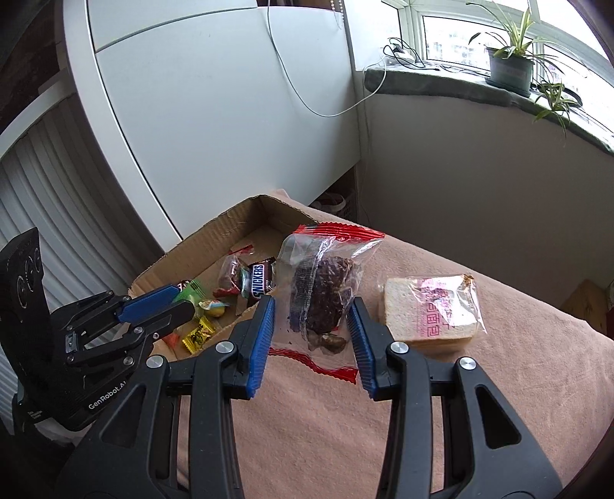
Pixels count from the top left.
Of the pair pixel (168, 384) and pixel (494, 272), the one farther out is pixel (494, 272).
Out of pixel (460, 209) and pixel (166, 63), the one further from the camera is pixel (460, 209).
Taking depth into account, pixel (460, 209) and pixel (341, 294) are seven hundred nine millimetres apart.
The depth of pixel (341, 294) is one hundred two millimetres.
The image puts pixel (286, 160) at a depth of five hundred nineteen millimetres.
